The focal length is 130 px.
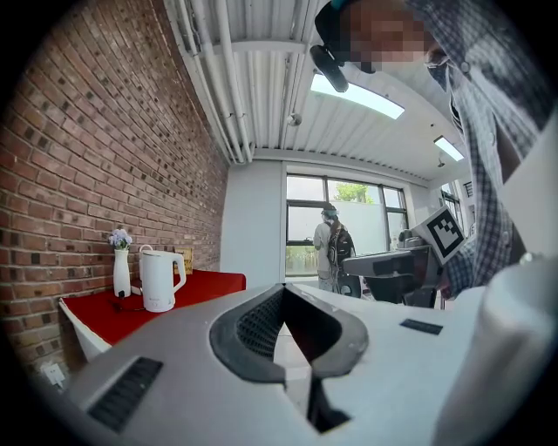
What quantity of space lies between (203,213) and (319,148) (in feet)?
7.915

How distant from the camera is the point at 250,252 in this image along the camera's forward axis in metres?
2.219

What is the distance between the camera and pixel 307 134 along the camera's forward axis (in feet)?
6.824

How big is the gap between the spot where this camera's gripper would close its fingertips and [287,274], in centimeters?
253.2

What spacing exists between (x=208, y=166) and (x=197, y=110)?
2.364 ft

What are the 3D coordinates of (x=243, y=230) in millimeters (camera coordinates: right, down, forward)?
(-656, 158, 2264)

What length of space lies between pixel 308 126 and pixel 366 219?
2.478 m

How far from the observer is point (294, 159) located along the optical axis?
8.100 feet

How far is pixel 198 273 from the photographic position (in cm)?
110.9

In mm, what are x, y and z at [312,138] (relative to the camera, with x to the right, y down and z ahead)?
(580, -1538, 2149)

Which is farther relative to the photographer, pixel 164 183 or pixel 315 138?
pixel 315 138

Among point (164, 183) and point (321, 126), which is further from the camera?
point (321, 126)

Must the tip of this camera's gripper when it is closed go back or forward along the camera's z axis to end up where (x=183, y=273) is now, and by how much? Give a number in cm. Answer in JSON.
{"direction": "forward", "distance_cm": 40.3}

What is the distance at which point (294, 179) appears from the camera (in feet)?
9.216

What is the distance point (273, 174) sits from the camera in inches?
98.09

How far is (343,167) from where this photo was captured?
2.613 m

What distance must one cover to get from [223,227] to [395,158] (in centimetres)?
405.0

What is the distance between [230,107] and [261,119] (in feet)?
2.077

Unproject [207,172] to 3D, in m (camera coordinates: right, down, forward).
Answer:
(-0.969, -0.658, 1.557)

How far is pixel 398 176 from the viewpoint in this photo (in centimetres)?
270.6

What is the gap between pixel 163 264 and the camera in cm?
43.5

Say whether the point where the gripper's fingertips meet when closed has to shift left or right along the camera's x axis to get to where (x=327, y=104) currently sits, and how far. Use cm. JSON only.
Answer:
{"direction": "right", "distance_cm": 64.7}

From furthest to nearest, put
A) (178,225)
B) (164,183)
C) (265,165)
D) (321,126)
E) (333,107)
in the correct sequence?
(265,165), (321,126), (333,107), (178,225), (164,183)

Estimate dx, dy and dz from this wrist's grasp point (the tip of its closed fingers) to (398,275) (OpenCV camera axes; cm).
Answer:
(16.1, 2.5, 3.5)

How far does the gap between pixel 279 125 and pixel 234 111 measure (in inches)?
33.62

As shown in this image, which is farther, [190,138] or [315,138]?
[315,138]

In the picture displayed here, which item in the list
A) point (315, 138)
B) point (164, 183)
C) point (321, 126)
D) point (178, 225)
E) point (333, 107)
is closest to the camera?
point (164, 183)
